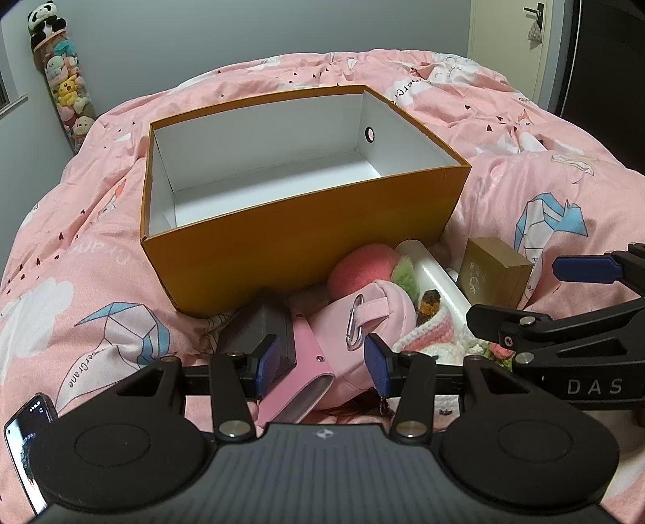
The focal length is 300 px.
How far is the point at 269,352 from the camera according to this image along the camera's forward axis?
0.117 metres

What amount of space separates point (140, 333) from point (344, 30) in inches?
90.90

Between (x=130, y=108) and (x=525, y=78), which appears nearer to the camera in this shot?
(x=130, y=108)

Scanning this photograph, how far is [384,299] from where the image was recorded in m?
0.216

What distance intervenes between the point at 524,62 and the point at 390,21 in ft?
3.481

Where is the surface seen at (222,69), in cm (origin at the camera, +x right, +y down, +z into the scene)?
(-42.0, -83.2, 99.8)

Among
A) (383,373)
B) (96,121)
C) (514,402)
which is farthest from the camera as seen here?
(96,121)

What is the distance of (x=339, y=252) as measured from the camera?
0.932ft

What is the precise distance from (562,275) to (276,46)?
218.3 centimetres

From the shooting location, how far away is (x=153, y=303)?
0.232 metres

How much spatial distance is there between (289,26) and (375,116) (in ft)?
6.177

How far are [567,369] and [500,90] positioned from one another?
87.0 centimetres

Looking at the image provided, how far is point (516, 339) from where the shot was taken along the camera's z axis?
0.344 ft

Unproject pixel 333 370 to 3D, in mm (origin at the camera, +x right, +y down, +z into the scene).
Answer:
(7, 73, 208)

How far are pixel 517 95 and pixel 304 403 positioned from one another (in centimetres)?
88.2

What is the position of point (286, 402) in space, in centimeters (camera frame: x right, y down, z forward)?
(-2.6, 9.5, 19.9)

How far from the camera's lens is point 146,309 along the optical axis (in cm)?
22.1

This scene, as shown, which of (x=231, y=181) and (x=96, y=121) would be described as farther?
(x=96, y=121)

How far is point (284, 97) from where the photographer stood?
34.4 centimetres

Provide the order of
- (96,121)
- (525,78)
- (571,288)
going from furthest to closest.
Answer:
(525,78) > (96,121) > (571,288)

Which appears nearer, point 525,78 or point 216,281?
point 216,281

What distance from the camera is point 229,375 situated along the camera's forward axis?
8.5 cm

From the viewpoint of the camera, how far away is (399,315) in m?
0.206
